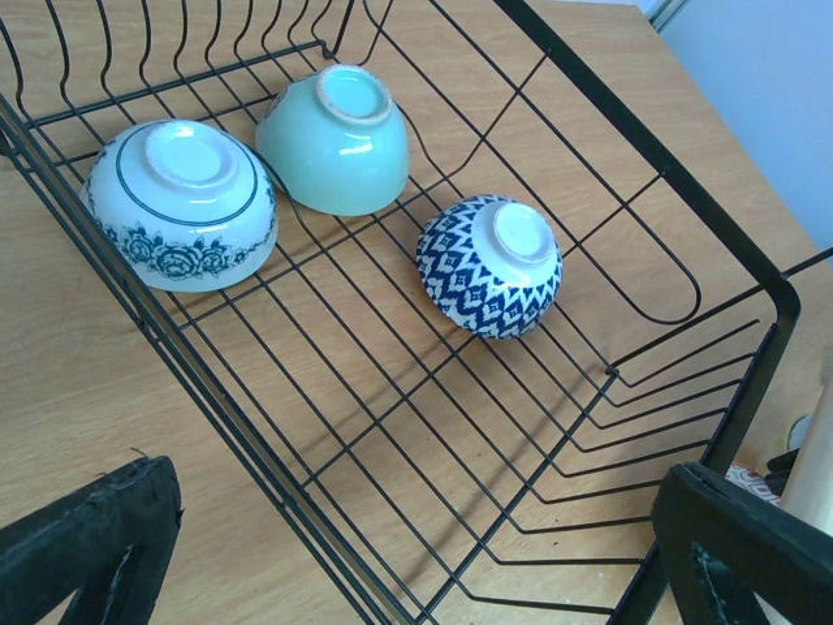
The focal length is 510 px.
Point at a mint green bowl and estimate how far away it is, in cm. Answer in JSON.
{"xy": [331, 136], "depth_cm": 34.3}
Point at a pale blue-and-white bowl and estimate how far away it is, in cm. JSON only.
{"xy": [175, 189], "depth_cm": 27.8}
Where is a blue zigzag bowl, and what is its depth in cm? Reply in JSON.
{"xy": [487, 253], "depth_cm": 35.0}
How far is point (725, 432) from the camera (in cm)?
25.2
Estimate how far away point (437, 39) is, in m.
0.549
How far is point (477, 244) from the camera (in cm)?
35.2
